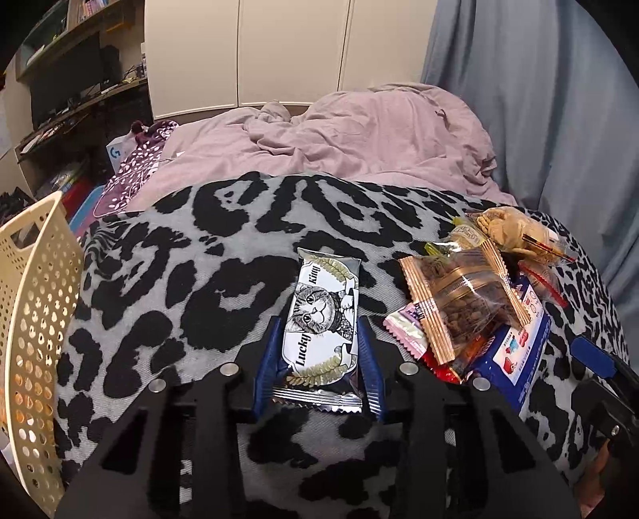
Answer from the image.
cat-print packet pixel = (320, 322)
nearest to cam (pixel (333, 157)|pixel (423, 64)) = pixel (333, 157)
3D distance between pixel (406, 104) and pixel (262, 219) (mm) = 705
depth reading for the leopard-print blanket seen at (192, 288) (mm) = 135
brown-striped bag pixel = (463, 304)
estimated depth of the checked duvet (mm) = checked duvet not visible
